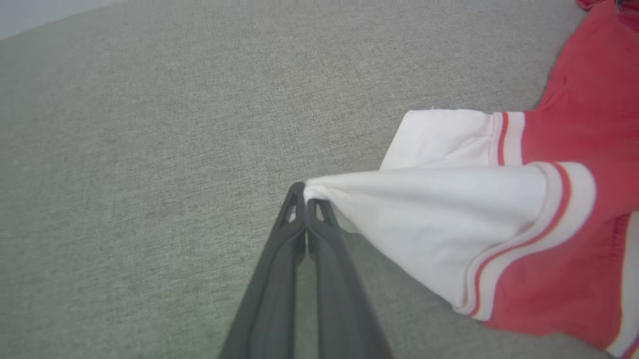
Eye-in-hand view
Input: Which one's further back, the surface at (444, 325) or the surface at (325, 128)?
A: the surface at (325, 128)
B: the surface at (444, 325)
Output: A
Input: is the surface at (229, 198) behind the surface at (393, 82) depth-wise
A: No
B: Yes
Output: A
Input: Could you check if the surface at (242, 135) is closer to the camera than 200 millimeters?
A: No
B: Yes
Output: B
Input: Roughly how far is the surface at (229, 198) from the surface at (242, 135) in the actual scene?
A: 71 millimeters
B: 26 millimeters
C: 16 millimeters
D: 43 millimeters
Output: D
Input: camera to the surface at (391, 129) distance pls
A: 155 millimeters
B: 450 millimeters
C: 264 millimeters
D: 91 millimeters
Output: A
